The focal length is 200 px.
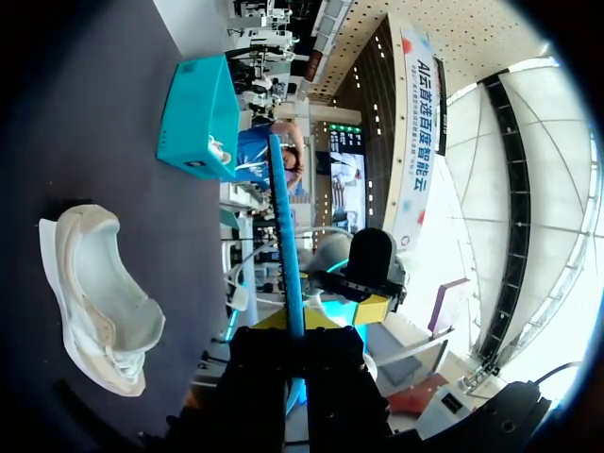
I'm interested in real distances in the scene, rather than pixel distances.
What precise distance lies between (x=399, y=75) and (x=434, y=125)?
1806mm

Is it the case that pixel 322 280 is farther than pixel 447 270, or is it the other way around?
pixel 447 270

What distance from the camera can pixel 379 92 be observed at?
5.050 m

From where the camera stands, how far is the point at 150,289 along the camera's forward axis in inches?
13.29

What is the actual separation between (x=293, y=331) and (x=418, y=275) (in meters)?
6.204

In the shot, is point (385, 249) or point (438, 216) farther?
point (438, 216)

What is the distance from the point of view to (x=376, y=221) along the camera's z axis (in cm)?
640.7

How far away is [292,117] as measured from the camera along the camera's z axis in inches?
279.40

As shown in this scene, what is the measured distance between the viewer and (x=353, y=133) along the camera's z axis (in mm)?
6673

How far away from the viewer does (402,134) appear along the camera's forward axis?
14.992 ft

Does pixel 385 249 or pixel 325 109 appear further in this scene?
pixel 325 109

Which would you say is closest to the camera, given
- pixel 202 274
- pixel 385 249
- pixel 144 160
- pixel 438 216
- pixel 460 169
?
pixel 385 249

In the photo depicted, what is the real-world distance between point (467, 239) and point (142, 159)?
5.882 metres

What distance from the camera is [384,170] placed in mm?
5782

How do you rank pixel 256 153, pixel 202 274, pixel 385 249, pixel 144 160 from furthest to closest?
pixel 256 153 → pixel 202 274 → pixel 144 160 → pixel 385 249

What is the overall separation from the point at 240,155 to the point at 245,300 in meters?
1.350

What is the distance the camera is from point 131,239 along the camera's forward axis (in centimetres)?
28.4

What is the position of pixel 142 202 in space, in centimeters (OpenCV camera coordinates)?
(-33.0, -6.0, 31.9)

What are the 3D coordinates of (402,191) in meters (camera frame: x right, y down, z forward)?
(2.919, -1.144, 5.079)

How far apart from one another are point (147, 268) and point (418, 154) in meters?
6.212

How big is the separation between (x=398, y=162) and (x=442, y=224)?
2174 millimetres

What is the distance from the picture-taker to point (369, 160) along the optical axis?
6.545 m

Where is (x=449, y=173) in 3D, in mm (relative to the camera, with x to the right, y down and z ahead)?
(4304, -1671, 4378)
